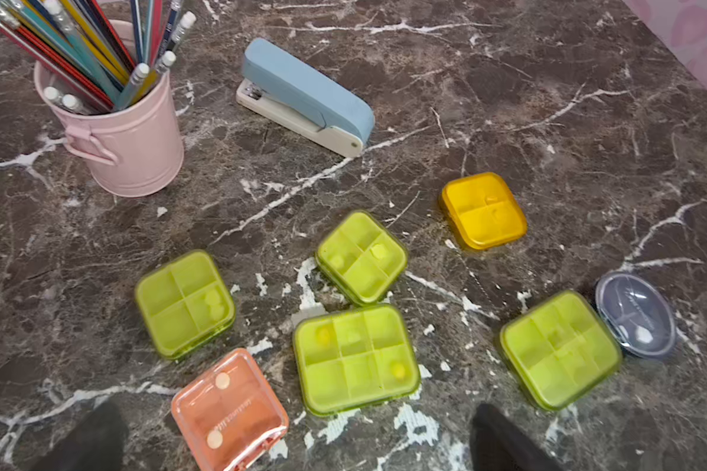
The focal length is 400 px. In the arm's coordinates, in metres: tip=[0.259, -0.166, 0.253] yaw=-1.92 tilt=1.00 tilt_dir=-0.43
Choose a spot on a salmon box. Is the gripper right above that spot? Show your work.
Salmon box: at (228, 415)
Going straight down, the gripper lands at: (259, 439)
Gap right in the picture ~ -0.024 m
Gap up in the picture ~ 0.015 m
Picture right, in the arm's axes = (cos(yaw), sin(yaw)) = (cos(-1.92), sin(-1.92)) = (-0.342, -0.940)
Picture up, in the arm's axes = (-sin(yaw), cos(yaw)) = (0.940, -0.342)
Move = gap right * picture right + gap up * picture up = -0.024 * (-0.342, -0.940) + 0.015 * (0.940, -0.342) = (0.022, 0.017) m
New position = tip + move = (0.259, -0.166) + (0.022, 0.017) = (0.281, -0.149) m
Length of the move = sqrt(0.022**2 + 0.017**2) = 0.028 m
Lined up (within 0.02 m)? 0.028 >= 0.02, so no
